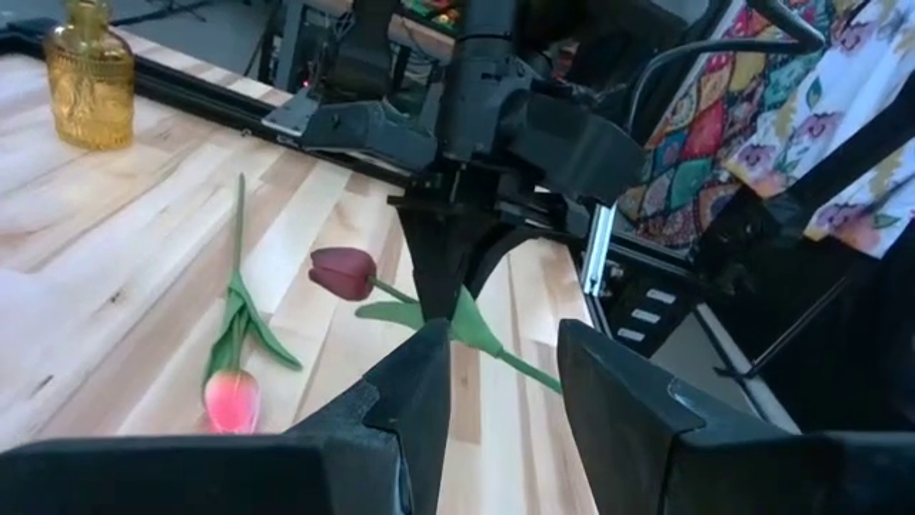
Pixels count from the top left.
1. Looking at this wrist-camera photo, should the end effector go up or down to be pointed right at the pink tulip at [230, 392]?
Down.
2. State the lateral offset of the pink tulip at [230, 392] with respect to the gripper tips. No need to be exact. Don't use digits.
Left: fourteen centimetres.
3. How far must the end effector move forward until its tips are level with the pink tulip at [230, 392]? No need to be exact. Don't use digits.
Thirteen centimetres.
